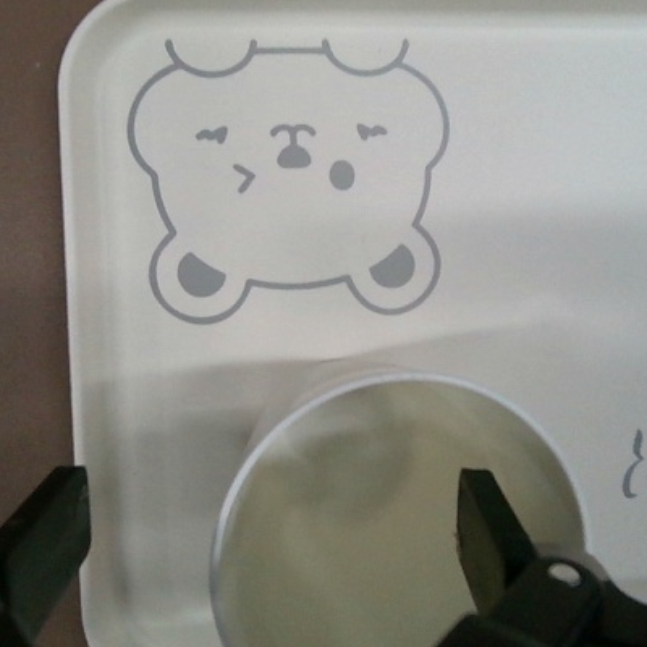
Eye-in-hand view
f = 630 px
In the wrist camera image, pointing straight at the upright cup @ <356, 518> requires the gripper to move down.
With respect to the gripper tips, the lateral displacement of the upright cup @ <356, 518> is 0.024 metres to the right.
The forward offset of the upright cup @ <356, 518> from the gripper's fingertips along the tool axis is 0.035 metres.
